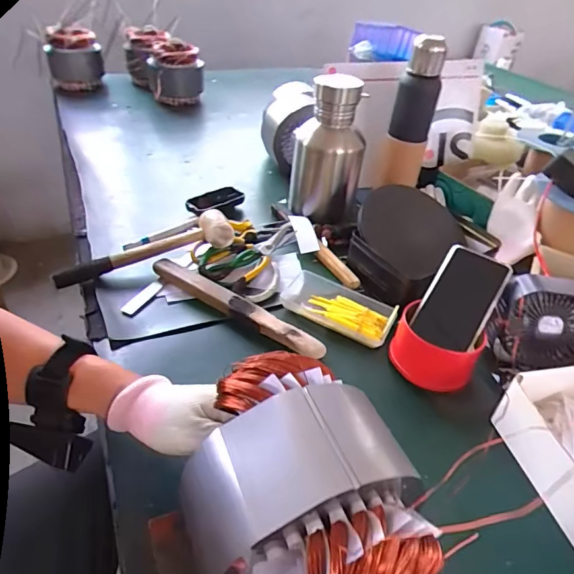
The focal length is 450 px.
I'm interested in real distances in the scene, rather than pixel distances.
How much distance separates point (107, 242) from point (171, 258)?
0.138 metres

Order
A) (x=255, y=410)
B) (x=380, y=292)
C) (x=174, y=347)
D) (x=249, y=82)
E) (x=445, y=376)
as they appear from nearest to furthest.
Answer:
(x=255, y=410)
(x=445, y=376)
(x=174, y=347)
(x=380, y=292)
(x=249, y=82)

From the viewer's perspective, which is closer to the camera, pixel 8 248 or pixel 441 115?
pixel 441 115

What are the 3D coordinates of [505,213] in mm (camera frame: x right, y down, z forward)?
(374, -126, 771)

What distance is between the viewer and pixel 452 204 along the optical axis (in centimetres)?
87.3

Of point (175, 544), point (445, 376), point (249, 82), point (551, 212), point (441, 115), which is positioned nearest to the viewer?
point (175, 544)

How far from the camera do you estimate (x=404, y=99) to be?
0.782 meters

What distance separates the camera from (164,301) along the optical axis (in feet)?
2.062

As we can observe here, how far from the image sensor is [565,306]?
1.795 feet

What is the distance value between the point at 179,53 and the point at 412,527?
1.242 meters

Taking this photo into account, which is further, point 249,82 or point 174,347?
point 249,82

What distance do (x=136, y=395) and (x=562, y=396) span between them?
1.477ft

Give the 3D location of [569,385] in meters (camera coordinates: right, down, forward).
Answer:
(0.312, 0.109, 0.497)

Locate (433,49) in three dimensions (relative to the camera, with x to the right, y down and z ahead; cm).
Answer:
(23.7, -38.4, 72.7)

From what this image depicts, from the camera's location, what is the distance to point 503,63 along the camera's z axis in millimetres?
2010

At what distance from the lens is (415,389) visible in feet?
1.849

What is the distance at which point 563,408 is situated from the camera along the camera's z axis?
19.28 inches

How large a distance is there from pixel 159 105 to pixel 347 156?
768 millimetres

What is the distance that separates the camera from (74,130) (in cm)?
114.9

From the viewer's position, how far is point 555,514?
0.395m

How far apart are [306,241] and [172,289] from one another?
0.234 metres

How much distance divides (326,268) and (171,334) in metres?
0.255

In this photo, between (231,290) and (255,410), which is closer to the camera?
(255,410)
